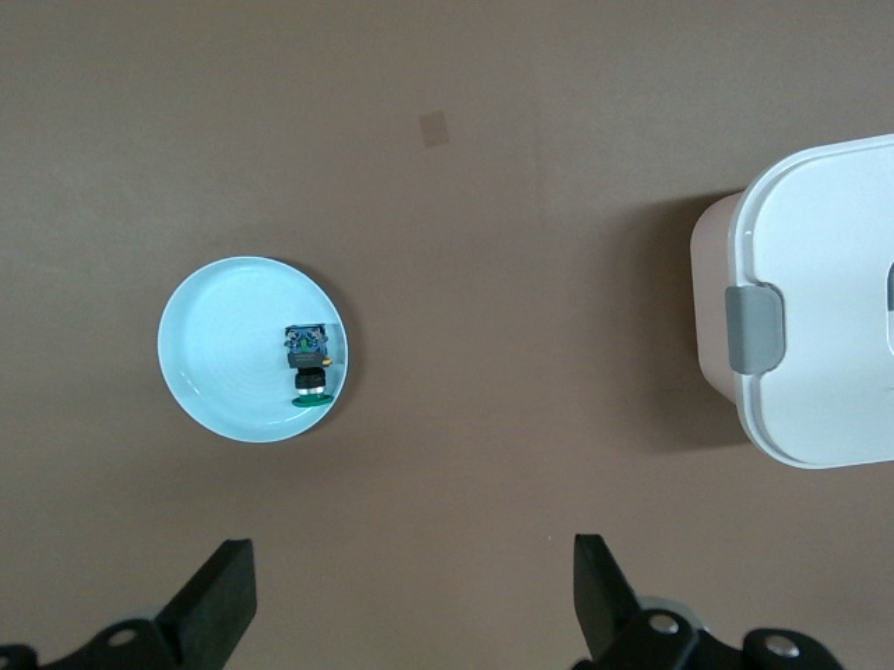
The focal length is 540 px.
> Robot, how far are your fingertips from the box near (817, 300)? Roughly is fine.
36 cm
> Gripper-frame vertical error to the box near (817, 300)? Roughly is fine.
up by 7 cm
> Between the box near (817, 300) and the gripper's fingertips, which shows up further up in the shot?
the box near (817, 300)
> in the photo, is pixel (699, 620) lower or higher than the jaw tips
lower
